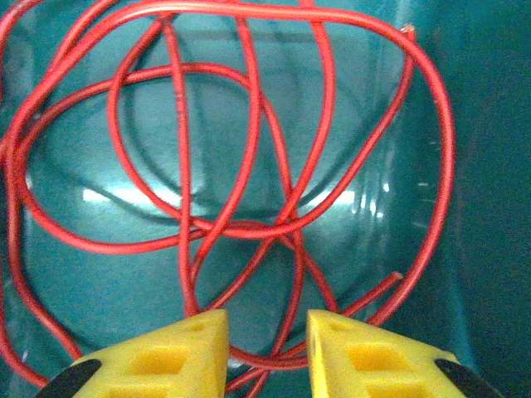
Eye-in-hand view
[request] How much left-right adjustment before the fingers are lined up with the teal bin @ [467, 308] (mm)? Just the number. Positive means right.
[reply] 52
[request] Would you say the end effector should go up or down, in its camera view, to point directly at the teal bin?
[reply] up
